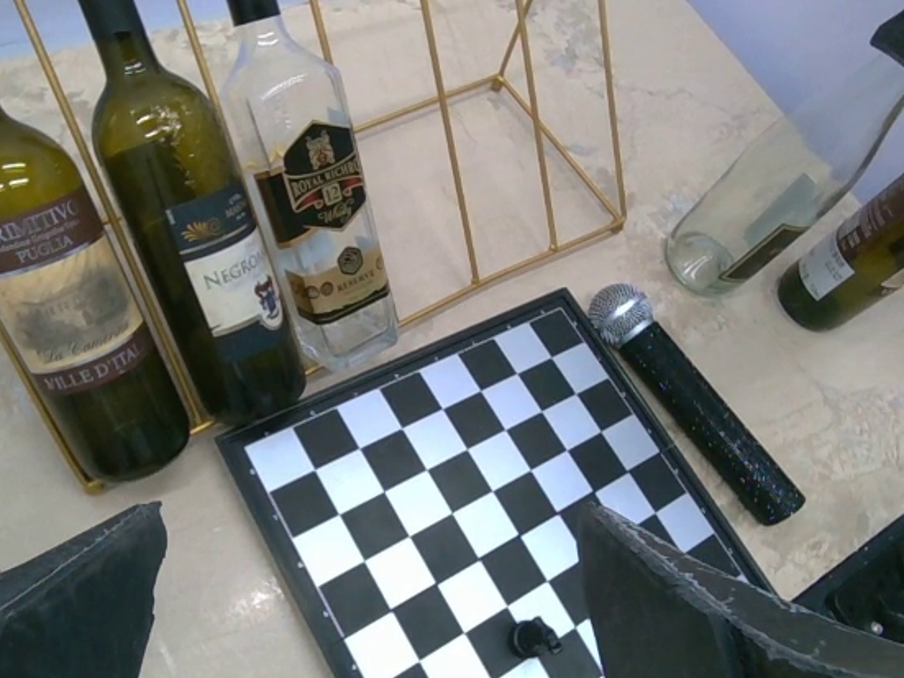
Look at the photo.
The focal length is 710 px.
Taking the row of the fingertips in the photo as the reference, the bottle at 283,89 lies above it.
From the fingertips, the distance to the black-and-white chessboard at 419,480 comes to 35 centimeters.
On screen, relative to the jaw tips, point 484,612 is lower.
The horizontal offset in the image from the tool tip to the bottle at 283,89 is 6 centimeters left.
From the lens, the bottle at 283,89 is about 42 centimeters away.
